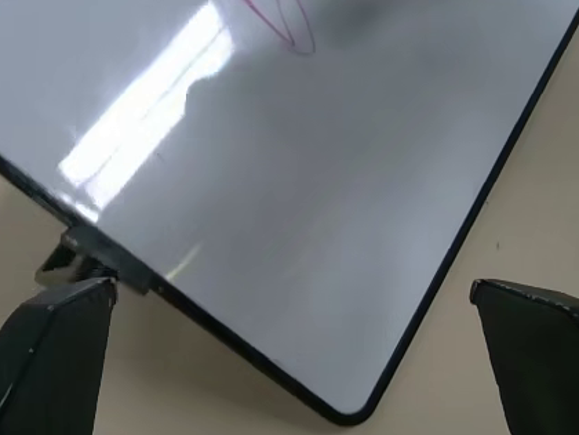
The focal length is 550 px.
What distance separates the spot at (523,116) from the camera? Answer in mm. Approx. 255 millimeters
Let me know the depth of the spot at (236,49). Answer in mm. Approx. 201 millimeters
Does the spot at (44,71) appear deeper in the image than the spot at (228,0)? No
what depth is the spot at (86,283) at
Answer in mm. Approx. 94 millimeters
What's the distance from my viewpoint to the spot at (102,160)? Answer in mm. Approx. 164 millimeters
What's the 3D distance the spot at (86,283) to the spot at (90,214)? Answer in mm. Approx. 71 millimeters
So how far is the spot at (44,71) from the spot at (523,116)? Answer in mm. Approx. 203 millimeters
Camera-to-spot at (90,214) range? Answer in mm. Approx. 160 millimeters
